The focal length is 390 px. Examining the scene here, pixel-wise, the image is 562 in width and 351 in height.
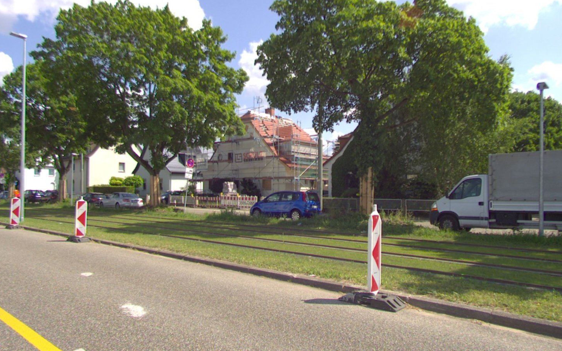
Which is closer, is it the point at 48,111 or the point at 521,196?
the point at 521,196

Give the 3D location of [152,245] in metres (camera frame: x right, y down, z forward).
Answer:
(-3.33, 1.76, 9.93)

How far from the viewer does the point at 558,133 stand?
38622 mm

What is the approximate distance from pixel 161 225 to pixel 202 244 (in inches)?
284

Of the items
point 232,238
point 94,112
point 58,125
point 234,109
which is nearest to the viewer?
point 232,238

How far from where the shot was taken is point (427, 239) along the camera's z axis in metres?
12.2

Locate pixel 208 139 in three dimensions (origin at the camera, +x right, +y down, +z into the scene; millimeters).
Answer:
(-5625, -2736, 29829)

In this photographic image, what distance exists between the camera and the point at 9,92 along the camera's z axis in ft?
115

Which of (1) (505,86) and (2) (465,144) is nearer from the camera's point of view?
(1) (505,86)

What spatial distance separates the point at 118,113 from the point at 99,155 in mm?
40911

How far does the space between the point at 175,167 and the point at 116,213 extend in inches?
988

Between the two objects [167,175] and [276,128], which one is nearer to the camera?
[276,128]

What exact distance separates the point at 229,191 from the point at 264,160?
15.1ft

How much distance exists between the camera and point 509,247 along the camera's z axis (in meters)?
10.3

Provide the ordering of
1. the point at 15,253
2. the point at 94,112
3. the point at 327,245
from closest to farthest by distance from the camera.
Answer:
the point at 15,253 < the point at 327,245 < the point at 94,112

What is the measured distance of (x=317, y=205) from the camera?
19.2 m

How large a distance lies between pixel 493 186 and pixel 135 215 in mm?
20270

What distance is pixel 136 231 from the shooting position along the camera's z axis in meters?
14.6

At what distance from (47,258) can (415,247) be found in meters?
8.90

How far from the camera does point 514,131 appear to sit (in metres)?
20.6

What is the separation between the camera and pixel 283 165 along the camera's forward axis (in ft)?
123

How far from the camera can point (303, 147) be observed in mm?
39848

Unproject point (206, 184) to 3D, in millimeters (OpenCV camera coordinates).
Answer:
(-8693, 971, 44898)
